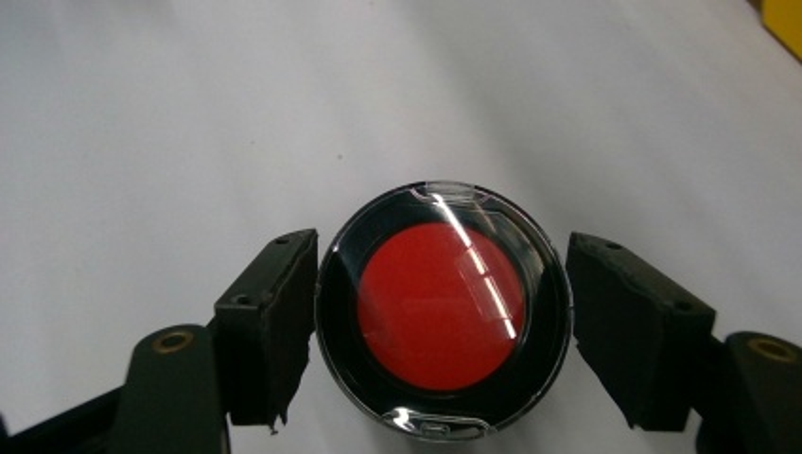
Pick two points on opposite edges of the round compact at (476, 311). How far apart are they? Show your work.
Real span ≈ 5.0 cm
Edges: (316, 311), (570, 311)
Span in the image = 570 − 316 = 254 px
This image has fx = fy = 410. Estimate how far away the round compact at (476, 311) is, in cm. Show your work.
Distance from the camera = focal length × real span ÷ span in the image = 410 × 5.0 ÷ 254 = 8.1 cm
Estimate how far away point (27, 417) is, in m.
0.125
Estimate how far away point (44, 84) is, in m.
0.165
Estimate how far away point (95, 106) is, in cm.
16.0
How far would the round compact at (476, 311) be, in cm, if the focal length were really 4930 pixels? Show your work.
Distance from the camera = focal length × real span ÷ span in the image = 4930 × 5.0 ÷ 254 = 97.0 cm
